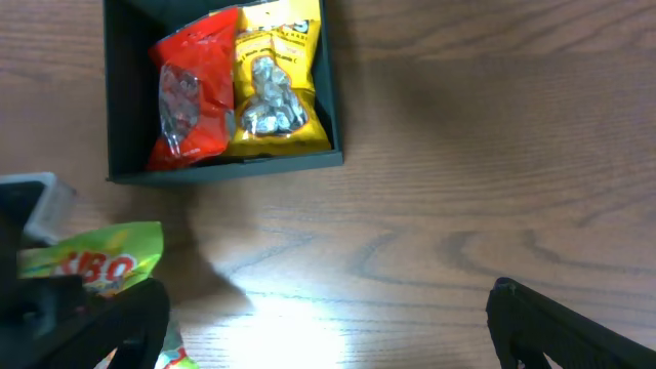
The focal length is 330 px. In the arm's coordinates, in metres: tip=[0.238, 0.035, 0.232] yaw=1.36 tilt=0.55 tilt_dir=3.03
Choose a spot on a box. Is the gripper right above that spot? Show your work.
Box: pixel (139, 19)
Where the gripper would land: (340, 246)
Error right in the picture ≈ -0.205 m
Error up in the picture ≈ 0.229 m
Picture right, in the arm's axes = (cos(yaw), sin(yaw)) = (cos(1.36), sin(1.36)) = (0.209, 0.978)
Picture up, in the arm's axes = (-sin(yaw), cos(yaw)) = (-0.978, 0.209)
Move = error right * picture right + error up * picture up = -0.205 * (0.209, 0.978) + 0.229 * (-0.978, 0.209) = (-0.267, -0.153) m
Goal = tip + move = (0.238, 0.035) + (-0.267, -0.153) = (-0.029, -0.118) m
Distance to move = sqrt((-0.267)^2 + (-0.153)^2) = 0.308 m
Lined up (within 0.02 m)? 0.308 >= 0.02, so no
